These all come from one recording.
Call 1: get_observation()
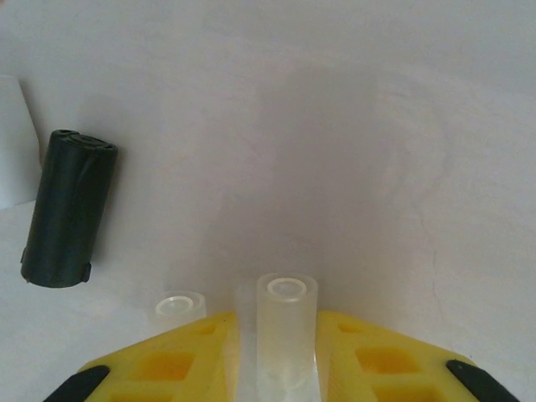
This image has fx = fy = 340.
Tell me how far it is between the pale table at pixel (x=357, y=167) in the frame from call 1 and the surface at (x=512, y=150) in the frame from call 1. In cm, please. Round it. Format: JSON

{"value_cm": 4}

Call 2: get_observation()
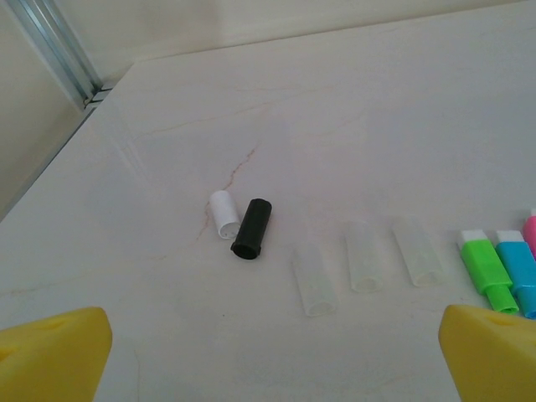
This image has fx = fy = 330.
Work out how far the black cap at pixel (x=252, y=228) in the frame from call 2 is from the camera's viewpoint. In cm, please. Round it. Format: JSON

{"value_cm": 19}

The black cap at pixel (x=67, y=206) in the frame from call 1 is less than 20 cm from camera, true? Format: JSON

{"value": true}

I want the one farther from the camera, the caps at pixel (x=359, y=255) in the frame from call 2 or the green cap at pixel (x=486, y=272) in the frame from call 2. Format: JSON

{"value": "caps"}

